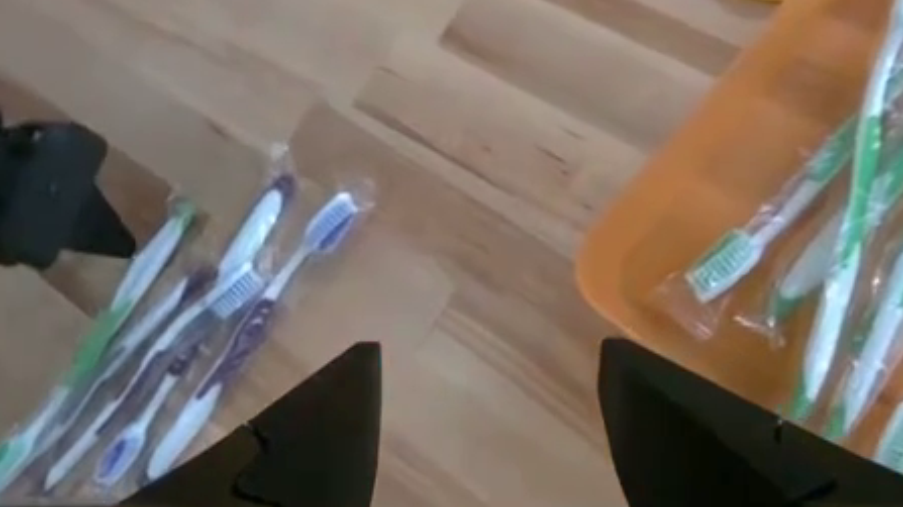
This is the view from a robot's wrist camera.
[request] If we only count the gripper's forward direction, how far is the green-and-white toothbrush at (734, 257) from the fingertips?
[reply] Approx. 15.0 centimetres.
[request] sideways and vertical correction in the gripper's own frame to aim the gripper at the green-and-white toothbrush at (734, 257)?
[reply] 10.9 centimetres right, 4.0 centimetres down.
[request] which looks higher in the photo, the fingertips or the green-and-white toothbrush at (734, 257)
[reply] The green-and-white toothbrush at (734, 257).
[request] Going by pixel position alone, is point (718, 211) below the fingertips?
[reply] No.
